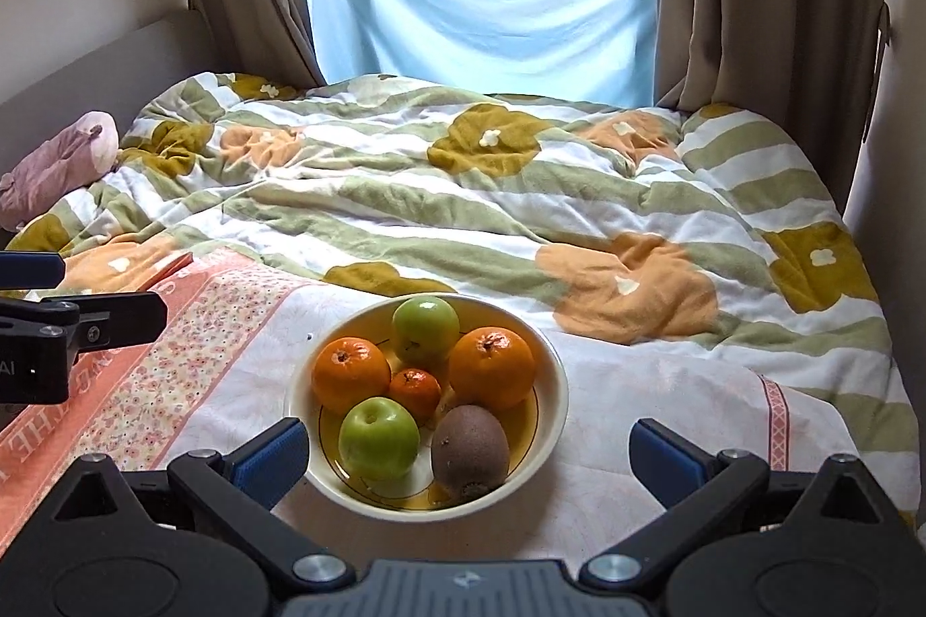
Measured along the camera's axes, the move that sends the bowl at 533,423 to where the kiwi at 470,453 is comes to 1.8 in to the left, 0.2 in down and 2.0 in back.
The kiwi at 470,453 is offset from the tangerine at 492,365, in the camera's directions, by 0.6 in to the left, 1.9 in down and 1.5 in back.
